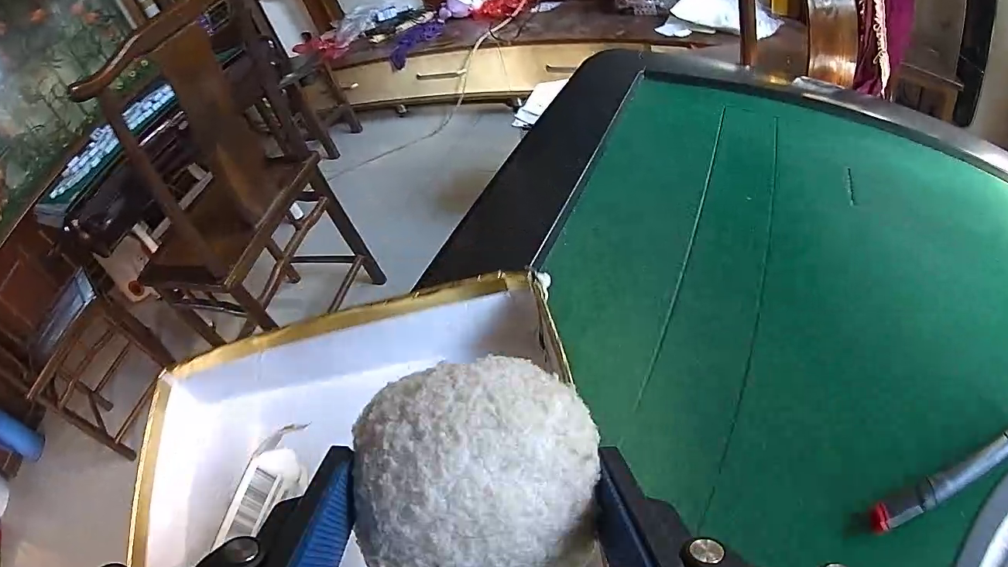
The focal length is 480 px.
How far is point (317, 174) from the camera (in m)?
1.051
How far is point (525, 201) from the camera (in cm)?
32.1
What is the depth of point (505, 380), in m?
0.114
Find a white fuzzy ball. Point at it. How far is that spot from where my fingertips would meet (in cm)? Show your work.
Where the fingertips would meet: pixel (472, 473), depth ~ 12.9 cm
White fuzzy ball: pixel (475, 471), depth ~ 10.2 cm
Forward = object depth - fingertip depth = 10.2 - 12.9 = -2.7 cm
Right of the fingertips ~ 0.1 cm
Down from the fingertips ~ -0.8 cm
Total distance = sqrt(forward**2 + right**2 + down**2) = sqrt((-2.7)**2 + 0.1**2 + (-0.8)**2) = 2.8 cm
